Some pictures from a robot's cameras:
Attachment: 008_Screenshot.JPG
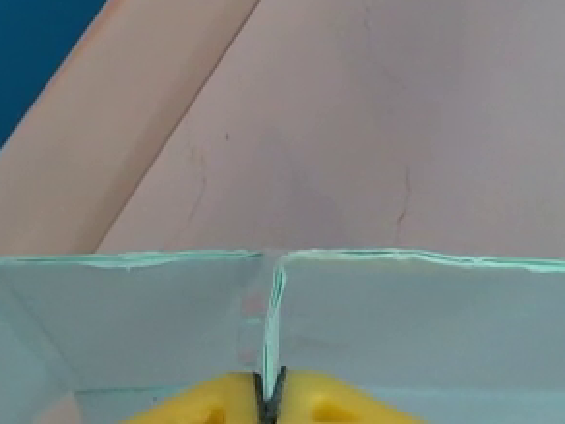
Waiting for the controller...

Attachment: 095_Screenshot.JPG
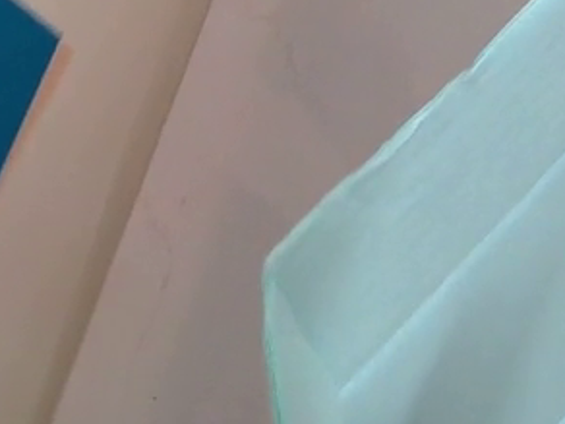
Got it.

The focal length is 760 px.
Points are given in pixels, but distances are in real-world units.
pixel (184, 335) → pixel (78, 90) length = 0.220 metres
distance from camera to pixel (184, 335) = 0.581 metres
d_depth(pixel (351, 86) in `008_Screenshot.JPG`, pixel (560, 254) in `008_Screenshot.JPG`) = 0.125 metres
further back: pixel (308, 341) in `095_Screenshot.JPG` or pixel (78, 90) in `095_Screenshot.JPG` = pixel (78, 90) in `095_Screenshot.JPG`
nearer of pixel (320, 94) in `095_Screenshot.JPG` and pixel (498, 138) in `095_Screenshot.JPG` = pixel (498, 138) in `095_Screenshot.JPG`
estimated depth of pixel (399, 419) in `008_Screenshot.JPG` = 0.081 metres
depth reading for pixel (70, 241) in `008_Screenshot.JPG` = 0.617 metres
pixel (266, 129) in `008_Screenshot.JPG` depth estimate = 0.621 metres
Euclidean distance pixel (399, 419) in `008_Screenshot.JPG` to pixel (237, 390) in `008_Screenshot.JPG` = 0.018 metres
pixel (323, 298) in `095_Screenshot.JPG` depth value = 0.116 metres
